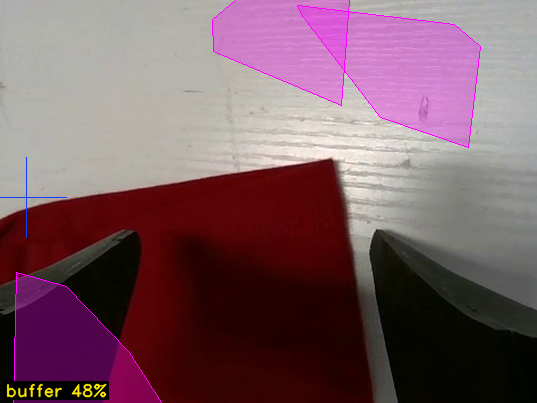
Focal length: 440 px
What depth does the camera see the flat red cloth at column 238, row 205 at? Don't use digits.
sixteen centimetres

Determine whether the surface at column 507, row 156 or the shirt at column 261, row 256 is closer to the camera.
the surface at column 507, row 156

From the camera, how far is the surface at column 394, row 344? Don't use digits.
thirteen centimetres

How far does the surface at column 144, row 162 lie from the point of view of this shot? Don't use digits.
eighteen centimetres

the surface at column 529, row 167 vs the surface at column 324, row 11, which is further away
the surface at column 324, row 11

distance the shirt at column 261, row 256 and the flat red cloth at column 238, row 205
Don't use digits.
two centimetres

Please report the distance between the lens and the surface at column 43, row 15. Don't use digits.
twenty centimetres

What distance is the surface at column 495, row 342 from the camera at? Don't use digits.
seven centimetres

